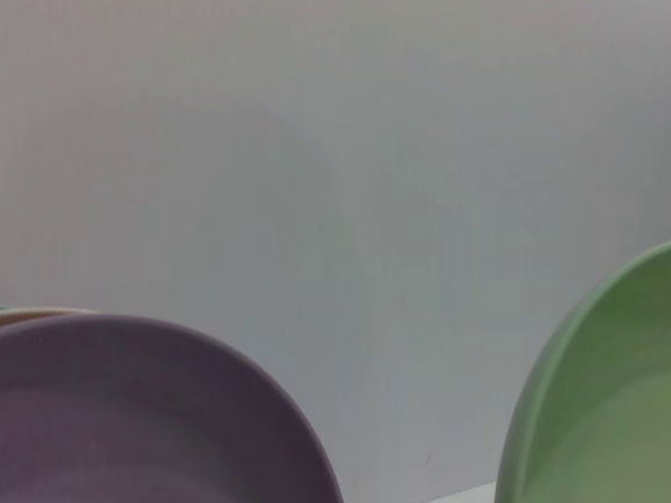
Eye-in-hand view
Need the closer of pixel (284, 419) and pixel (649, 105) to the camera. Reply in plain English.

When pixel (284, 419) and pixel (649, 105) are compared by distance to the camera, the closer is pixel (284, 419).

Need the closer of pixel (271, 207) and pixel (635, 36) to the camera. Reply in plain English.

When pixel (271, 207) and pixel (635, 36) are compared by distance to the camera, the closer is pixel (271, 207).

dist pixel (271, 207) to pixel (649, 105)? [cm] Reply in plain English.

Pixel (649, 105) lies at a distance from pixel (271, 207) of about 44.1 cm.

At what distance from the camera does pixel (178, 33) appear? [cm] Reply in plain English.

Pixel (178, 33) lies at roughly 45.1 cm from the camera.

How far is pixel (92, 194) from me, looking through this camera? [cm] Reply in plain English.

Measured from the camera, pixel (92, 194) is 42.6 cm away.

